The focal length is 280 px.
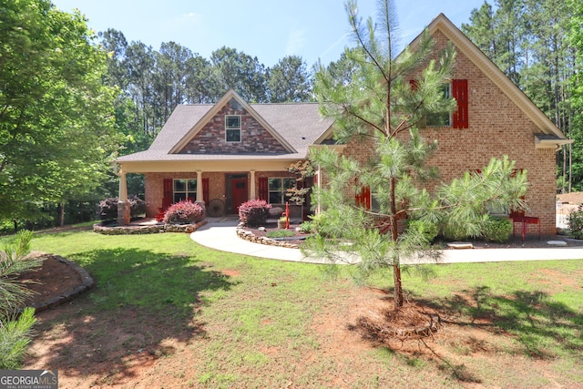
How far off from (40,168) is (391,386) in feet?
24.4

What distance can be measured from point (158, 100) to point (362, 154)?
144 ft

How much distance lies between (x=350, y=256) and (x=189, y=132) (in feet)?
45.0

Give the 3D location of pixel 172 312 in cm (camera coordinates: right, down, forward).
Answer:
(-206, 203, 477)

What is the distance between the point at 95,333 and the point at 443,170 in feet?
36.7

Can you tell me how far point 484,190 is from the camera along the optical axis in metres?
3.33

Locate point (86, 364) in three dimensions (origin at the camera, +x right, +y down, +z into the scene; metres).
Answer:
(-2.55, 2.12, 3.43)

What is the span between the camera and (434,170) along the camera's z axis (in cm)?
462

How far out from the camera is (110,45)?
1715 inches

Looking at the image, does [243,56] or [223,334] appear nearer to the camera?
[223,334]

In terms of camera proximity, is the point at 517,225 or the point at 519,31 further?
the point at 519,31

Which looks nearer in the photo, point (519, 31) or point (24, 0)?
point (24, 0)

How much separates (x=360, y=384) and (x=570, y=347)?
3.02 meters

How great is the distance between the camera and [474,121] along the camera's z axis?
10.4 meters

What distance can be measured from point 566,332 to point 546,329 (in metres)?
0.24

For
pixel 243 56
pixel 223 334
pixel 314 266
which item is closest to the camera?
pixel 223 334

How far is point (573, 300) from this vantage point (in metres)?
5.03

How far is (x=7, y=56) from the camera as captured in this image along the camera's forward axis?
5000 mm

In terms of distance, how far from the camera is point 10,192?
584 centimetres

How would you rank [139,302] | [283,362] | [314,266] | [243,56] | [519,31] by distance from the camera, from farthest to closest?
[243,56] > [519,31] > [314,266] > [139,302] > [283,362]

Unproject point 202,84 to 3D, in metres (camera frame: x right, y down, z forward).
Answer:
(-14.85, -18.43, 46.03)

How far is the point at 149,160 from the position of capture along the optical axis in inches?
549

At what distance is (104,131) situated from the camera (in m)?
7.55
